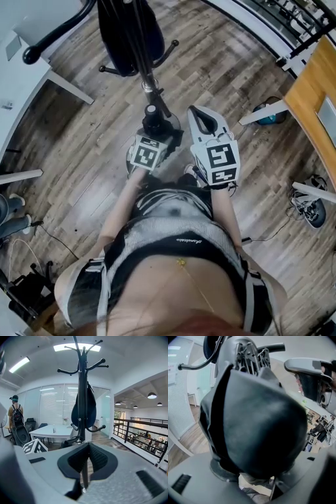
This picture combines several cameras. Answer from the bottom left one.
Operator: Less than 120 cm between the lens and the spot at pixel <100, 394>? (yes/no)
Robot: No.
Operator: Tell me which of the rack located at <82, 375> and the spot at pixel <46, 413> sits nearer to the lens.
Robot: I'd say the rack located at <82, 375>.
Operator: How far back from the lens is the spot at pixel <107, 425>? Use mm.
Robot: Roughly 2287 mm.
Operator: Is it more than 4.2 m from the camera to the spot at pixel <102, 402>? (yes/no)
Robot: No.
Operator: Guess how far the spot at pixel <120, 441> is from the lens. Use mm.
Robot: Its depth is about 1691 mm.
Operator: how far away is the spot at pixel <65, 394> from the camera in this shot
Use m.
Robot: Its depth is about 1.771 m.
